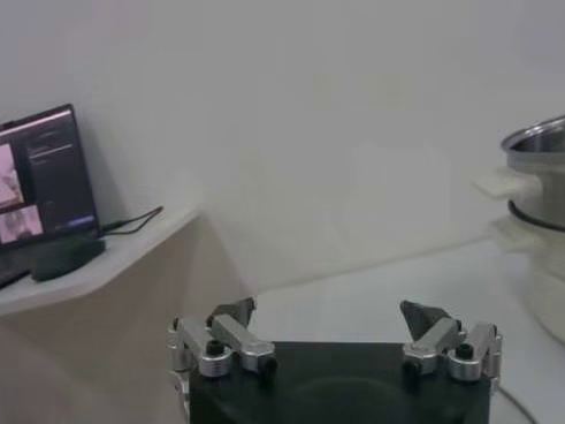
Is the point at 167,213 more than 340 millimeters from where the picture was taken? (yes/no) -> yes
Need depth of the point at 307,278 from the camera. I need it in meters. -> roughly 0.766 meters
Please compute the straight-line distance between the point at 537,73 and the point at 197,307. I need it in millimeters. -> roughly 795 millimeters
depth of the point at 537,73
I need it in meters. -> roughly 0.615 meters
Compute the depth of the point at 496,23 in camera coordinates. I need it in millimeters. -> roughly 614 millimeters
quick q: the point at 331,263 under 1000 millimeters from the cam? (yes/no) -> yes
